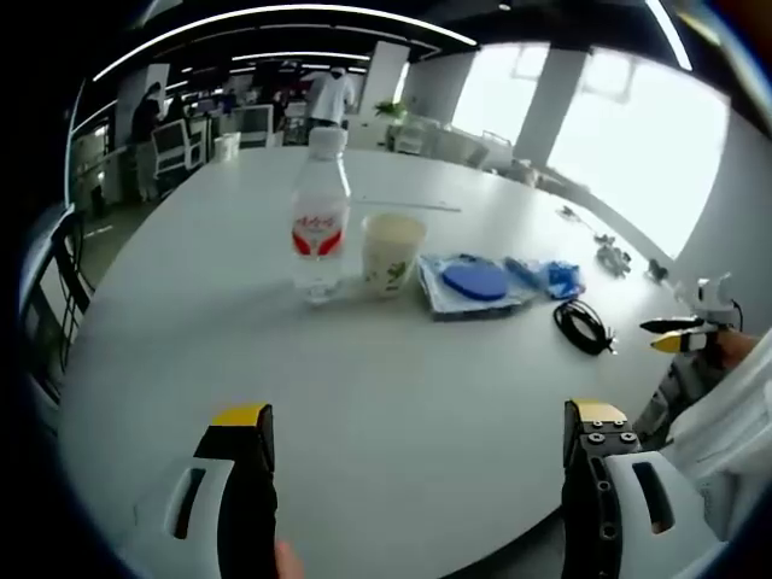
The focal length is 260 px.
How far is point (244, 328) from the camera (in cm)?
21.7
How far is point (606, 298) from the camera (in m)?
0.481
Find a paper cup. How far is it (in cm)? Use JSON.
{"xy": [392, 251], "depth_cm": 25.0}
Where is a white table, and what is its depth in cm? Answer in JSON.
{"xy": [361, 397], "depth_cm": 20.3}
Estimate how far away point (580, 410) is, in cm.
8.7
